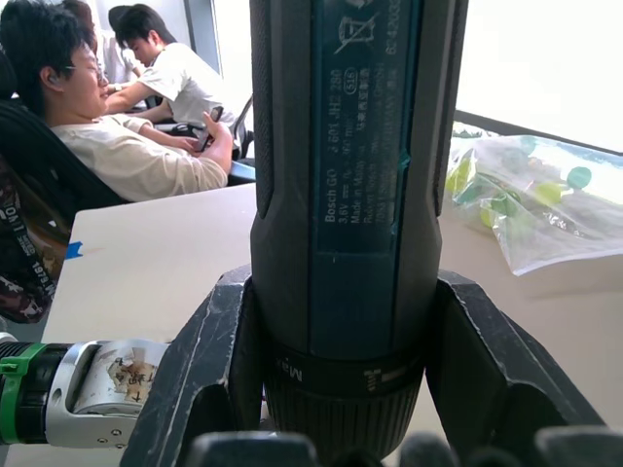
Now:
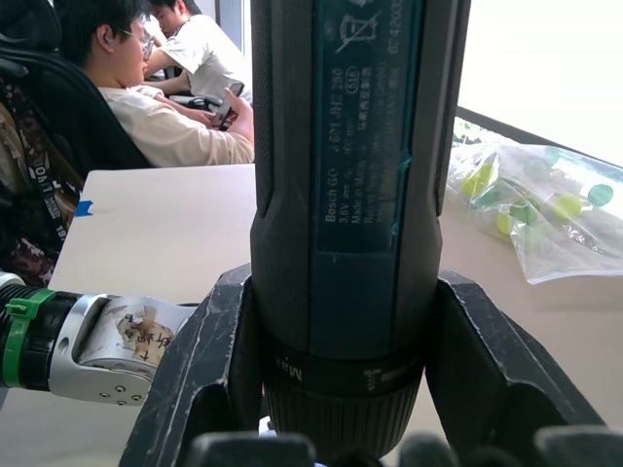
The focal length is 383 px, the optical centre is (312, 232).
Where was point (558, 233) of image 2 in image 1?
[539, 222]
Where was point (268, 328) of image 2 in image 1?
on the gripper
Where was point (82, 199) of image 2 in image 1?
[72, 241]
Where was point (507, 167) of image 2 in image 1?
[484, 162]
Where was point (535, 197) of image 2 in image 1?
[514, 188]
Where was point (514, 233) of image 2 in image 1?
[496, 227]
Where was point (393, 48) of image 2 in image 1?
on the gripper
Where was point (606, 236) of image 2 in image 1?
[587, 219]
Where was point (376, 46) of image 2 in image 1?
on the gripper
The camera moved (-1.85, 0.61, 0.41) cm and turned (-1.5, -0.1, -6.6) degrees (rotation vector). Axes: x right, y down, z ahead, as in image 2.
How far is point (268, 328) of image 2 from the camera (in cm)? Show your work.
Match in image 1: it moves with the camera, so can't triangulate
Estimated depth ~ 7.4 cm
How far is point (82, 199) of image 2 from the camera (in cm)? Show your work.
Match in image 1: (72, 241)
Lens distortion: small
Without the rotation = (72, 241) rotated by (1.5, 0.1, 6.6) degrees = (74, 203)
Shift in x = 74 - 82 = -8 px, too small to triangulate
Estimated depth ~ 51.0 cm
